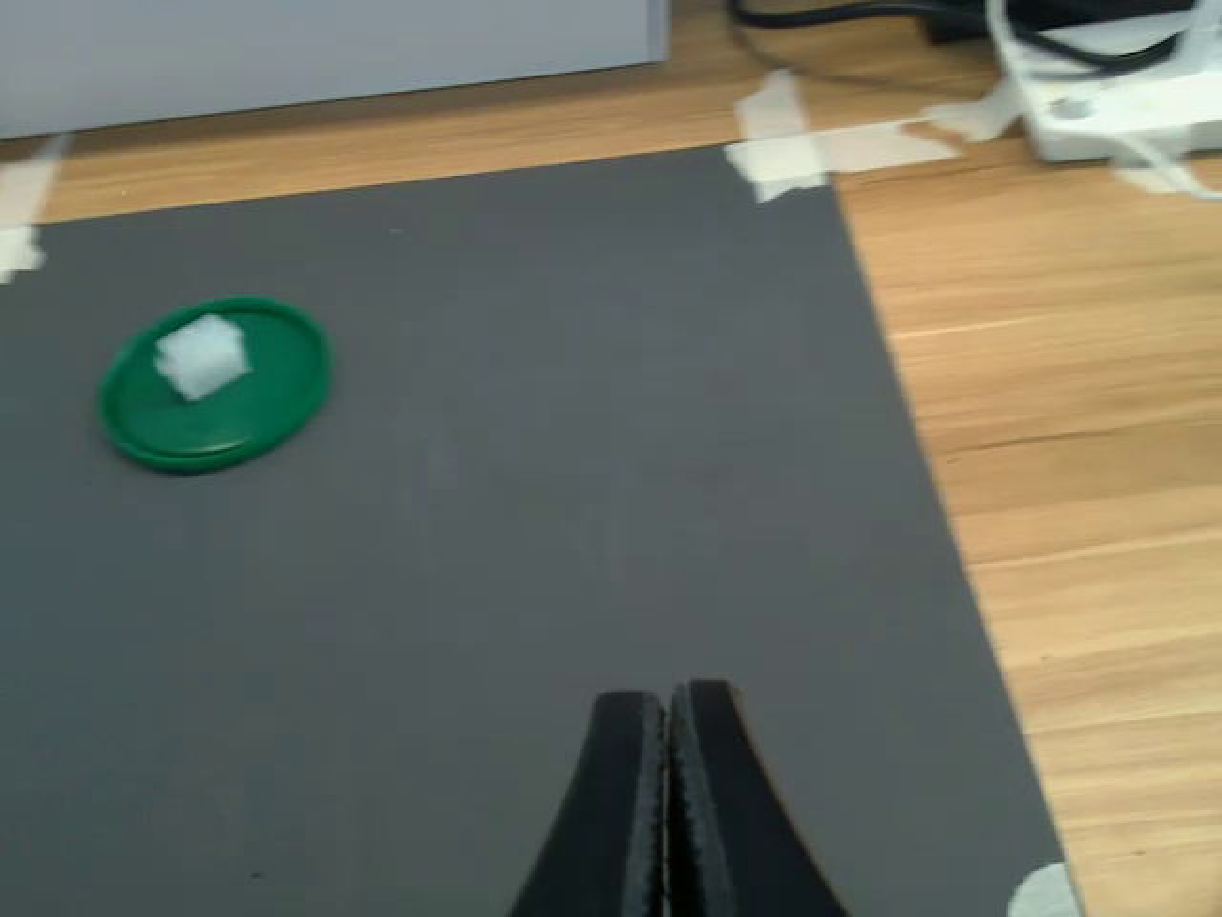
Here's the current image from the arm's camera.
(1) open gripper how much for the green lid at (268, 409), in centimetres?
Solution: 8.9 centimetres
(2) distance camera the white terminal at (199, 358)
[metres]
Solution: 0.445 metres
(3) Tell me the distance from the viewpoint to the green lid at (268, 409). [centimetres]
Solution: 44.7 centimetres
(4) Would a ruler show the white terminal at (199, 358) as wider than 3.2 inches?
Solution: no
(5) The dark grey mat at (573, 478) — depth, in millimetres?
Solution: 421 millimetres
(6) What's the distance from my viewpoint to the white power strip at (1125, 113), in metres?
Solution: 0.509 metres
